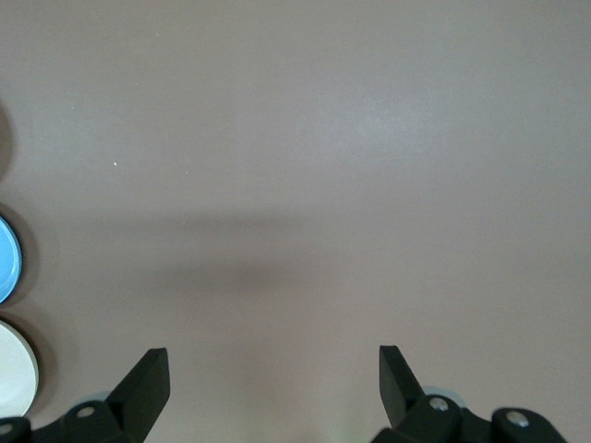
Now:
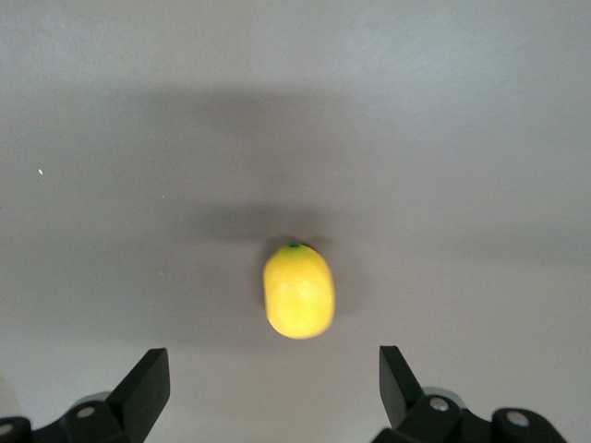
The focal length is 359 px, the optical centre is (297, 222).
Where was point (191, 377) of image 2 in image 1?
[205, 299]
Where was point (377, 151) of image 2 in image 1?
[308, 132]
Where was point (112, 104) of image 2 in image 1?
[161, 118]
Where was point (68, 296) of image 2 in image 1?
[125, 244]
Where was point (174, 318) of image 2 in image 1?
[194, 253]
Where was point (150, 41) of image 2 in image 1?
[184, 84]
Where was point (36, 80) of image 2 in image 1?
[120, 109]
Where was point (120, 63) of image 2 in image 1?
[167, 96]
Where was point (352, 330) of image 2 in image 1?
[308, 250]
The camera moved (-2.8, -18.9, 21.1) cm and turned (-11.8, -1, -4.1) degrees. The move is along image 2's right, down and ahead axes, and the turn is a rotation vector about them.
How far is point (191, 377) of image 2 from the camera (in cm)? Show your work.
In image 1: (205, 299)
Lens distortion: small
Corrected for the turn = (205, 299) rotated by (11.8, 1, 4.1) degrees = (211, 217)
Shift in y = 217 - 377 = -160 px
Pixels from centre = 217 - 222 = -5 px
Depth = (focal length * move down - pixels from centre * move ahead) / shift = (359 * (-18.9) - (-5) * 21.1) / (-160) = (-6785.1 - (-105.5)) / (-160) = -6679.6 / (-160) = 41.7 cm
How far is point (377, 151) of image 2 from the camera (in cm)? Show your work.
In image 1: (308, 132)
Lens distortion: small
Corrected for the turn = (308, 132) rotated by (11.8, 1, 4.1) degrees = (325, 49)
Shift in y = 49 - 151 = -102 px
Pixels from centre = 49 - 222 = -173 px
Depth = (focal length * move down - pixels from centre * move ahead) / shift = (359 * (-18.9) - (-173) * 21.1) / (-102) = (-6785.1 - (-3650.3)) / (-102) = -3134.8 / (-102) = 30.7 cm
